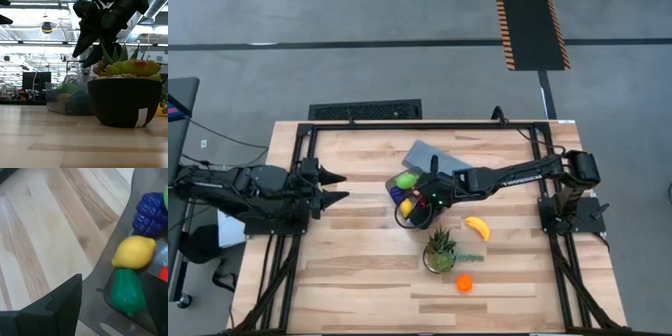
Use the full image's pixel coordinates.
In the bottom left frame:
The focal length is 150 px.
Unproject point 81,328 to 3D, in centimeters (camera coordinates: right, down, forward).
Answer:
(-0.3, 11.9, 23.4)

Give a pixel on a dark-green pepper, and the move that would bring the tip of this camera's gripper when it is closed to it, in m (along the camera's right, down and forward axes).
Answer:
[125,291], offset (0.028, 0.028, 0.065)

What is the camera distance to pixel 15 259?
1.082 feet

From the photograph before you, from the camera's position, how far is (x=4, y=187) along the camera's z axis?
0.408 meters

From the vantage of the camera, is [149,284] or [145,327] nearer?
[149,284]

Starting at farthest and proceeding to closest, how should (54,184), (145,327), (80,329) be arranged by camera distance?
(54,184), (80,329), (145,327)

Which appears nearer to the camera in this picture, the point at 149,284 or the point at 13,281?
the point at 149,284

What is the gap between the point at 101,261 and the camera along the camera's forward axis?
9.78 inches

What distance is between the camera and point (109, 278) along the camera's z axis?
0.761 feet

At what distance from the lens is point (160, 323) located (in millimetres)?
77

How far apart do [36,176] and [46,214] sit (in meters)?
0.112

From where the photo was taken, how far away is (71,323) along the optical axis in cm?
7.8

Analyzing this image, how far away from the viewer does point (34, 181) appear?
0.366 meters

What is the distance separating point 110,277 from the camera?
23.1 cm

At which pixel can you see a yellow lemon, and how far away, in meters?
(134, 252), 0.185 meters

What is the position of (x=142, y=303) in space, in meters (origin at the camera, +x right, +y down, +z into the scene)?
(0.067, 0.060, 0.169)

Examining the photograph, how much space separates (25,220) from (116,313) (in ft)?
0.880

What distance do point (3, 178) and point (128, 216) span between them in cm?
36.6

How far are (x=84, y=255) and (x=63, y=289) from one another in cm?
18.4
